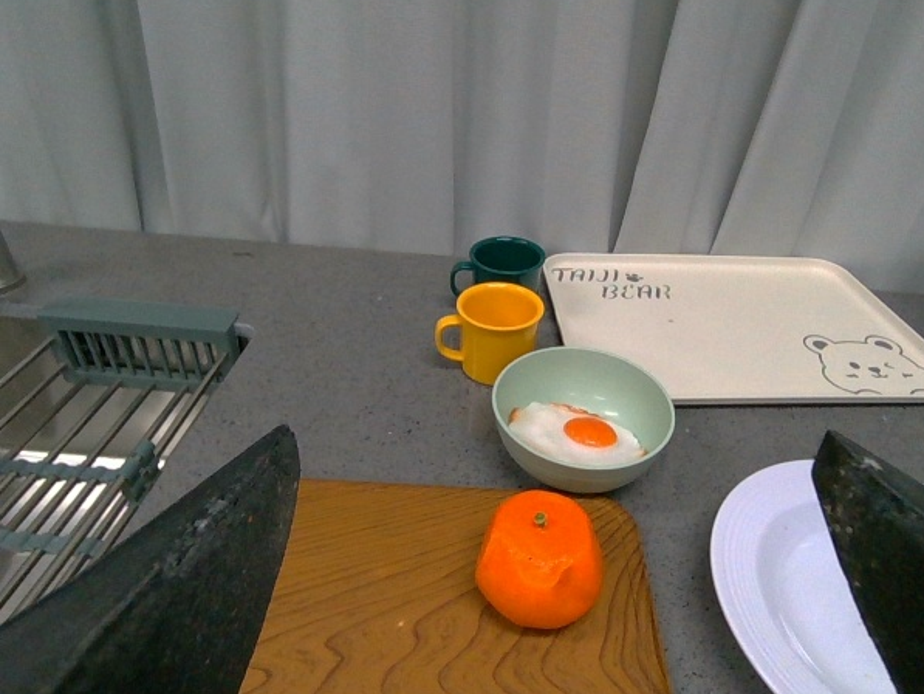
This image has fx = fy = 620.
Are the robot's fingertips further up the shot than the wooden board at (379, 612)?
Yes.
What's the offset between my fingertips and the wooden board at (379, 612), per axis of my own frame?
7.7 cm left / 25.2 cm down / 15.1 cm forward.
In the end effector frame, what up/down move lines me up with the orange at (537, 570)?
20.4 cm down.
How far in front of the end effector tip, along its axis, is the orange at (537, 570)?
14.2 cm.
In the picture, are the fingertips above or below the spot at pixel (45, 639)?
Above.
